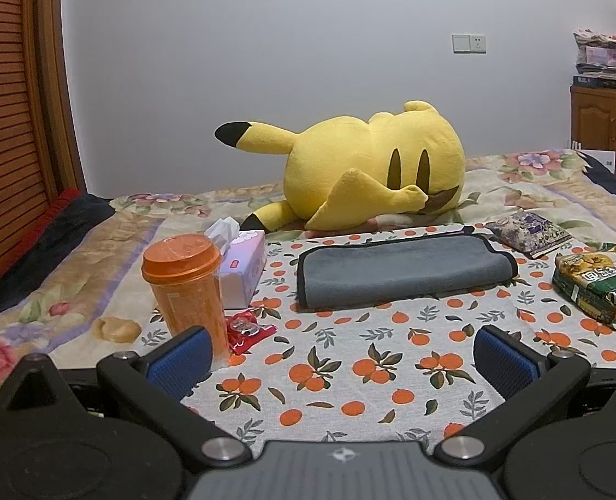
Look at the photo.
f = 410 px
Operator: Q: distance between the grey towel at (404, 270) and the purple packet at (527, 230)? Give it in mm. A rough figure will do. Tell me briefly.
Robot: approx 238 mm
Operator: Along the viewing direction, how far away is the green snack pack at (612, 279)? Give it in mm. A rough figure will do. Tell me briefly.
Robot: Its depth is about 404 mm.
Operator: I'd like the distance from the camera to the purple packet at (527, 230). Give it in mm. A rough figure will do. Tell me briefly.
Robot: Somewhere near 601 mm.
